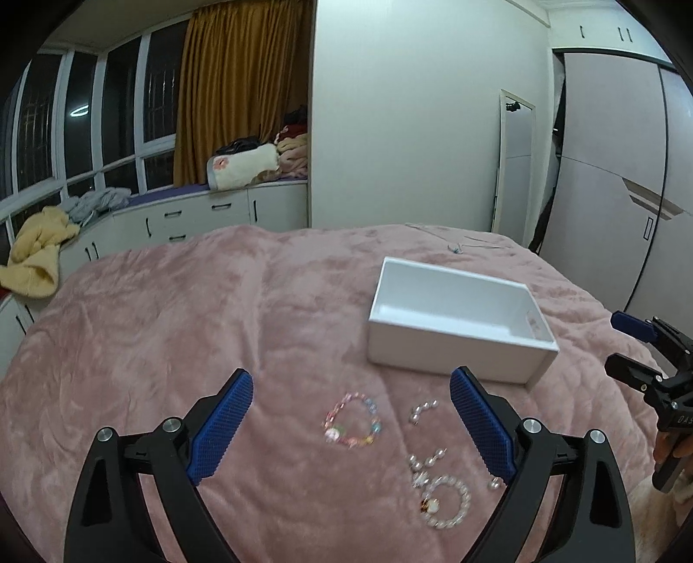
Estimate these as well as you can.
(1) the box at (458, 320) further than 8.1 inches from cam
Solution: yep
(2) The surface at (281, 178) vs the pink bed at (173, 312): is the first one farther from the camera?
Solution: yep
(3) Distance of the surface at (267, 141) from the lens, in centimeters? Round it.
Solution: It's about 153 centimeters away.
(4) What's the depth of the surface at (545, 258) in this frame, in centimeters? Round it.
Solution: 168 centimeters.
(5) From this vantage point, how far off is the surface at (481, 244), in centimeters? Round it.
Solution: 81 centimeters from the camera.
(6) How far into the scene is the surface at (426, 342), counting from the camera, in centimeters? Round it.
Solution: It's 35 centimeters away.
